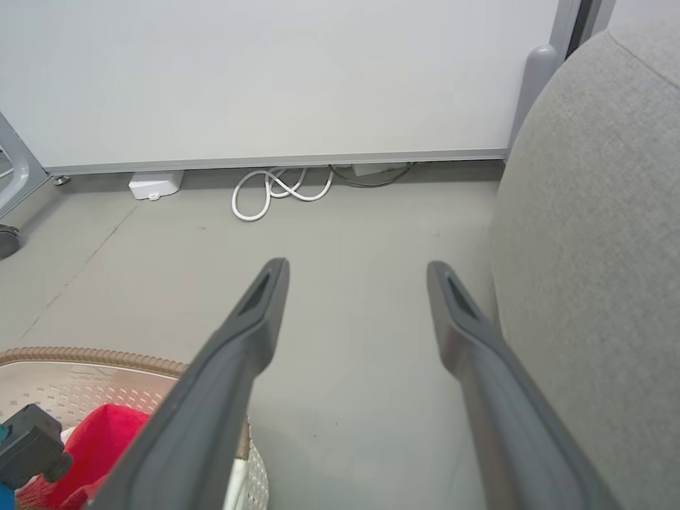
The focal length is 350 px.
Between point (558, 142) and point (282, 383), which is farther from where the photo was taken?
point (282, 383)

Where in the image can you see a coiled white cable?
[278, 188]

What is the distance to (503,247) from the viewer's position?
31.1cm

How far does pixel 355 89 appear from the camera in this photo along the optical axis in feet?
1.78

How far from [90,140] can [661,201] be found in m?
0.84

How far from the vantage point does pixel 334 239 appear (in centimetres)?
59.4

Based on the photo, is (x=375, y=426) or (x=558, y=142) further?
(x=375, y=426)

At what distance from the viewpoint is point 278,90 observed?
55.9cm

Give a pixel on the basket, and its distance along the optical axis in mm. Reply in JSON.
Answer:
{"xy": [87, 354], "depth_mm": 299}

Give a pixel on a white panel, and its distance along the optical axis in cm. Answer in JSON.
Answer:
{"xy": [229, 71], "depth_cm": 54.7}

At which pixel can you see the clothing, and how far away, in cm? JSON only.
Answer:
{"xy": [98, 439], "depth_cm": 33.4}

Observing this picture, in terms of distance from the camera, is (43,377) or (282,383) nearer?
(43,377)

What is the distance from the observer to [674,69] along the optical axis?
0.15 metres

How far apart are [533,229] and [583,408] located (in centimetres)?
12.7

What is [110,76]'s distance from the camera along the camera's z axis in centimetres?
57.4

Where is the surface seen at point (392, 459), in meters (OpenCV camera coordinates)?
(0.054, 0.211, 0.354)

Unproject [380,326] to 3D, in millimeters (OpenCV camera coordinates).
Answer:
(55, 96, 466)

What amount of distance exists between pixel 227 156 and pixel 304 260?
265 millimetres

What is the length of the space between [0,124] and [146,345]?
22.00 inches

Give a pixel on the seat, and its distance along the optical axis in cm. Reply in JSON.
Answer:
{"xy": [654, 248], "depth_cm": 12.9}

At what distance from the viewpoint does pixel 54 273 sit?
62.0cm

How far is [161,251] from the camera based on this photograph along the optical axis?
2.050 ft
